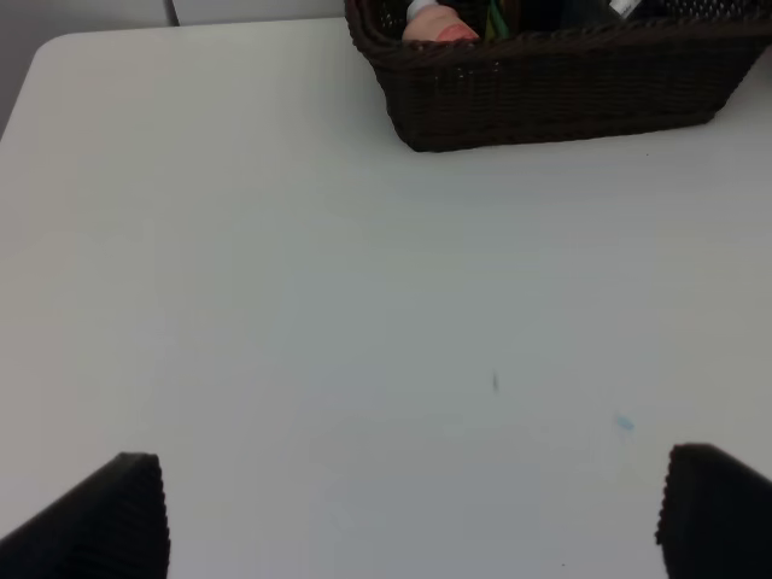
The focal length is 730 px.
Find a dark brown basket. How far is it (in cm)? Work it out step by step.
Location: (554, 91)
Opposite edges: (376, 75), (744, 75)
Span in pixels = 744 - 376 = 368 px
True span ≈ 23.8 cm
Depth = focal length × true span / span in pixels = 730 × 23.8 / 368 = 47.2 cm
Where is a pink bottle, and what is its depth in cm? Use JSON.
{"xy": [438, 21], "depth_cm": 49.0}
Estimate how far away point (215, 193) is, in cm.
49.8
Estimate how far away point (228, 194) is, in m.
0.498
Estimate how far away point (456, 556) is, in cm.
34.7
